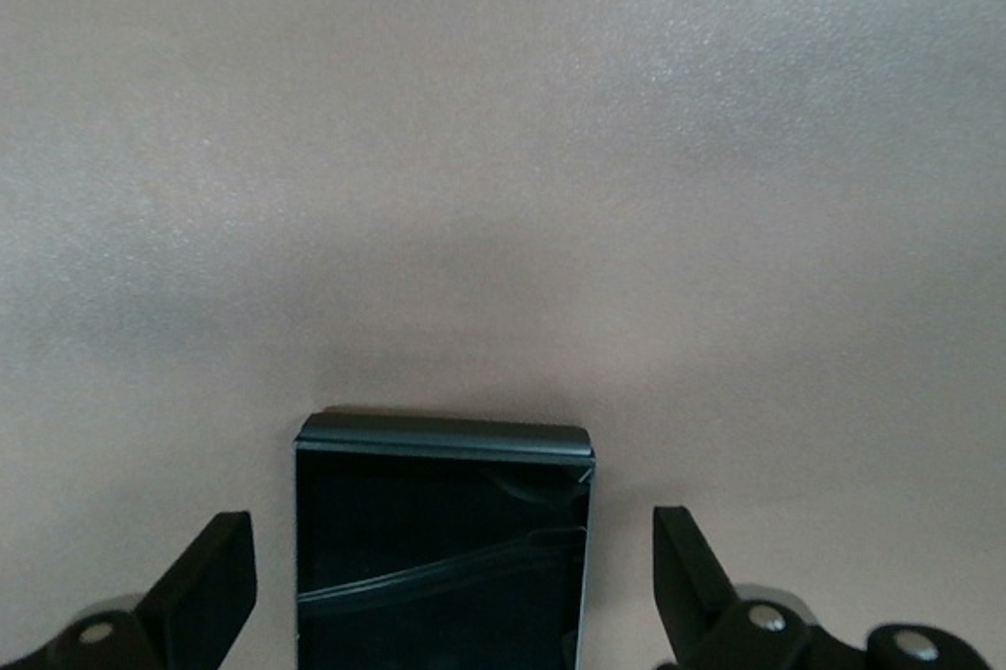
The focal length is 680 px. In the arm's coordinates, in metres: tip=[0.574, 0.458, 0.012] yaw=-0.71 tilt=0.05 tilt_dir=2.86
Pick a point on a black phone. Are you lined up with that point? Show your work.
Black phone: pixel (442, 555)
Going straight down, the gripper lands at: (453, 521)
Gap right in the picture ~ -0.003 m
Gap up in the picture ~ -0.007 m
Picture right, in the arm's axes = (cos(yaw), sin(yaw)) = (cos(-0.71), sin(-0.71)) = (0.758, -0.652)
Picture up, in the arm's axes = (-sin(yaw), cos(yaw)) = (0.652, 0.758)
Move = gap right * picture right + gap up * picture up = -0.003 * (0.758, -0.652) + (-0.007) * (0.652, 0.758) = (-0.007, -0.003) m
Target = tip + move = (0.574, 0.458) + (-0.007, -0.003) = (0.567, 0.455) m
Length of the move = sqrt((-0.007)**2 + (-0.003)**2) = 0.008 m
Lined up (within 0.02 m)? 0.008 < 0.02, so yes
